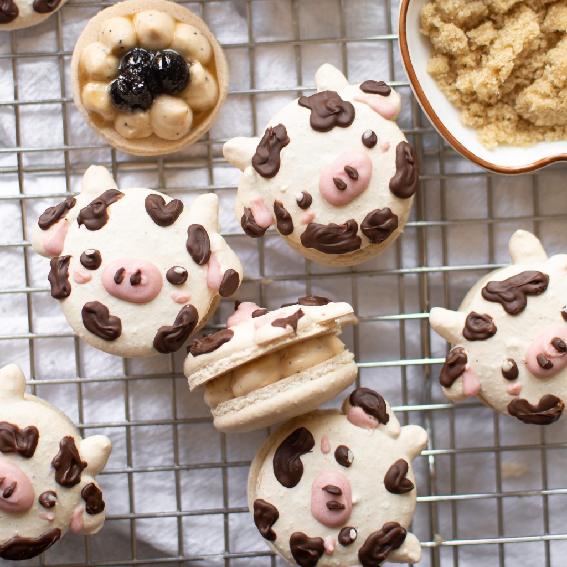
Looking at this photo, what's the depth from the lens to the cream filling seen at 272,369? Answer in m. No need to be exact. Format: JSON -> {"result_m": 0.25}
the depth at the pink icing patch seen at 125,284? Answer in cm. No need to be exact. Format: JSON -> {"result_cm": 26}
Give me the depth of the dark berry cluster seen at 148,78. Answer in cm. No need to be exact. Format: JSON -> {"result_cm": 27}
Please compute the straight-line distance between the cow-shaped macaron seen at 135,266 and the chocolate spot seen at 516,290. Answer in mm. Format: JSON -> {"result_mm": 103}
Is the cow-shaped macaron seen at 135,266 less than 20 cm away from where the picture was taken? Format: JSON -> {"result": false}
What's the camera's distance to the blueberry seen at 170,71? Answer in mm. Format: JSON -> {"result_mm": 267}
